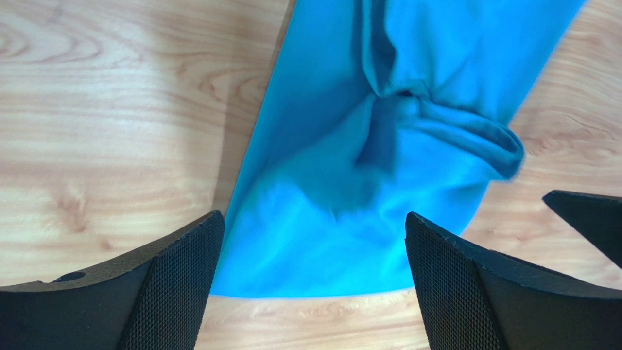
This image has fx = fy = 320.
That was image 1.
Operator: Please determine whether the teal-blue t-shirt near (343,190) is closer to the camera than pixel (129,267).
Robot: nope
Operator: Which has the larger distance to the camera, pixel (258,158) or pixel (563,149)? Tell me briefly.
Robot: Of pixel (258,158) and pixel (563,149), the one farther from the camera is pixel (563,149).
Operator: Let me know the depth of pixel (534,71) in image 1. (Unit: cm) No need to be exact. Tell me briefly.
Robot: Pixel (534,71) in image 1 sits 24 centimetres from the camera.
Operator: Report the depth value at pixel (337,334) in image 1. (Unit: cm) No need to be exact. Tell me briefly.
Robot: Pixel (337,334) in image 1 has a depth from the camera of 34 centimetres.
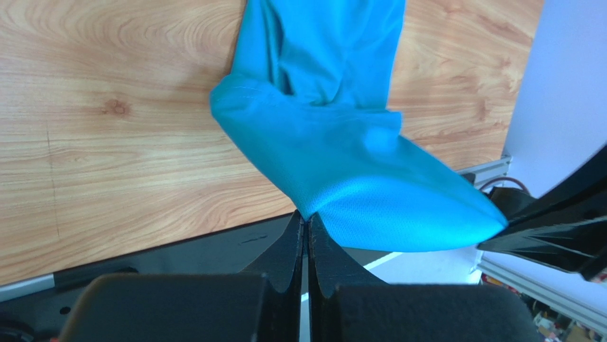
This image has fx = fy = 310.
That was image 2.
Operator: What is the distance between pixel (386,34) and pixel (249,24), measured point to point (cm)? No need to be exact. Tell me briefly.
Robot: The distance of pixel (386,34) from pixel (249,24) is about 17 centimetres.
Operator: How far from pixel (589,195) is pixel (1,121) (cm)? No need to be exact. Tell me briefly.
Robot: A string stretched from pixel (1,121) to pixel (589,195) would measure 40 centimetres.
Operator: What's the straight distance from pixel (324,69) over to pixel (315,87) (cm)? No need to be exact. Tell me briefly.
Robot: The 3D distance between pixel (324,69) and pixel (315,87) comes to 2 centimetres.
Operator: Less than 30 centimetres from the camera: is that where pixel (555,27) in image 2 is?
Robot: nope
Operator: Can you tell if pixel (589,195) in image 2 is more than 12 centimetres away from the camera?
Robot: yep
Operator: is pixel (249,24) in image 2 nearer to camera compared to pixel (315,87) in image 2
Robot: yep
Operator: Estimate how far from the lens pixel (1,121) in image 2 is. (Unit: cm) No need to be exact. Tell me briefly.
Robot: Pixel (1,121) in image 2 appears at a camera distance of 18 centimetres.
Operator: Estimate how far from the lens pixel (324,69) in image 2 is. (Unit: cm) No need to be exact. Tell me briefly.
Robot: Pixel (324,69) in image 2 lies at roughly 30 centimetres from the camera.
